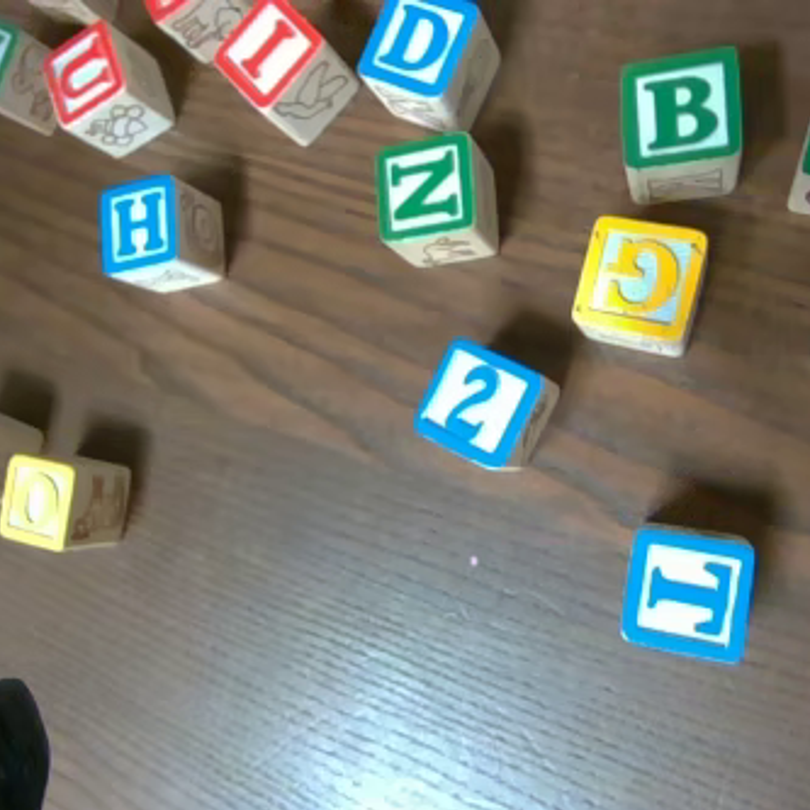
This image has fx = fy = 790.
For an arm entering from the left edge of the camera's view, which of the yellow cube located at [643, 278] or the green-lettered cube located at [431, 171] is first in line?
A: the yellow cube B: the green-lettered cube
B: the green-lettered cube

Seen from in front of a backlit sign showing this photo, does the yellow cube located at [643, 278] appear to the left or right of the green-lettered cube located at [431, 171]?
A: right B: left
A: right

